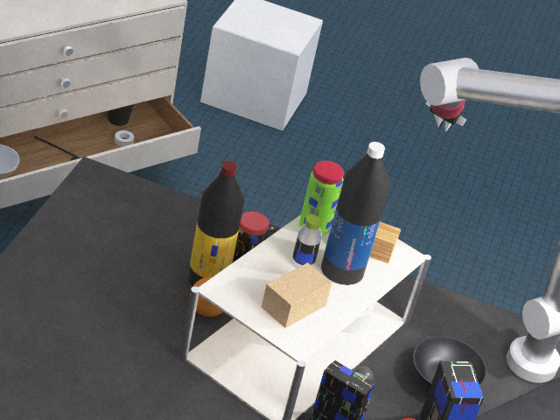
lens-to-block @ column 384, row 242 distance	2.54 meters
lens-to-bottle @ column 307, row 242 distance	2.46 meters
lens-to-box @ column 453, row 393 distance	2.37 meters
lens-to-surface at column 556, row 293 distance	2.54 meters
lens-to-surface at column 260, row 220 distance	2.71 meters
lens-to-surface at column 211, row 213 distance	2.56 meters
